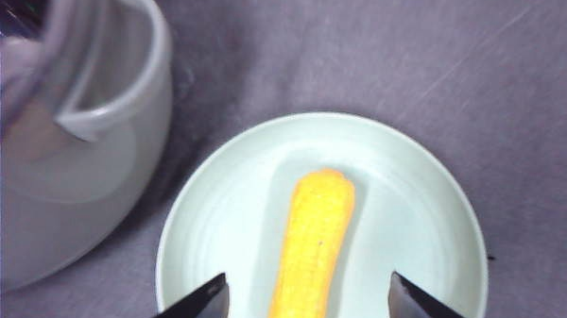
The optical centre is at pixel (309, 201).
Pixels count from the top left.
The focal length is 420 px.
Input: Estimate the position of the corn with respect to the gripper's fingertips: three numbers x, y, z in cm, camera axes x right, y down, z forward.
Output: -0.1, 1.6, 10.8
